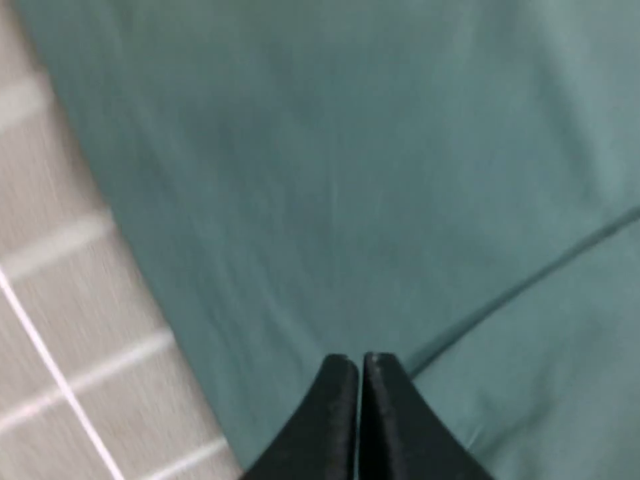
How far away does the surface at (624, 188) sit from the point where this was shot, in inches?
8.0
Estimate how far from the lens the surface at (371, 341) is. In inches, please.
8.0
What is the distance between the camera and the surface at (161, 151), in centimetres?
19.0
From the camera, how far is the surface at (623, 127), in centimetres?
20.0
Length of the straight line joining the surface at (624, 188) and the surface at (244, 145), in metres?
0.129
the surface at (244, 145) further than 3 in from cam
Yes.
